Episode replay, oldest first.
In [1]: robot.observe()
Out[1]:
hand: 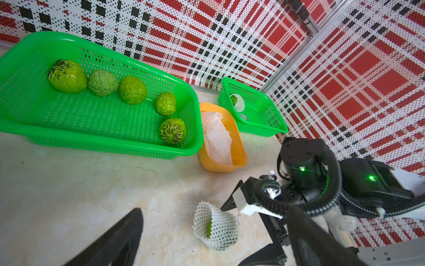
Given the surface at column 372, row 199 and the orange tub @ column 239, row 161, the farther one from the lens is the orange tub @ column 239, row 161.
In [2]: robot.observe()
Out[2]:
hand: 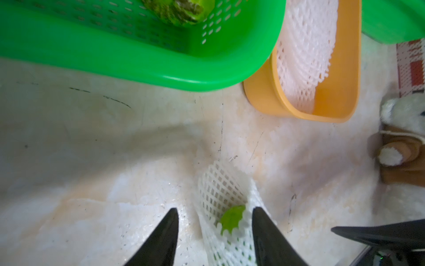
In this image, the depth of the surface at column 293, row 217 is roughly 24.4 centimeters.
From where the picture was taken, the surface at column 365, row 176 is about 34.9 centimeters away.
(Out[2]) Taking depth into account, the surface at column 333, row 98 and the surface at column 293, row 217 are 18.5 centimeters apart.
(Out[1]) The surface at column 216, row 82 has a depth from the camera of 80.1 centimeters.
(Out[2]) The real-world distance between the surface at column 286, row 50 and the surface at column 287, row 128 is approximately 11.5 centimeters.
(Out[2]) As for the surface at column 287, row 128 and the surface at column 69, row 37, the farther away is the surface at column 287, row 128.
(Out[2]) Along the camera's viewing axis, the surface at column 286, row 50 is 16.5 centimeters out.
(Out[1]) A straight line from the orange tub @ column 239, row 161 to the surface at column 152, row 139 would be 28.7 centimeters long.
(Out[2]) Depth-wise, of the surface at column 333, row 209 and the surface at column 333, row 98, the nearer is the surface at column 333, row 98.
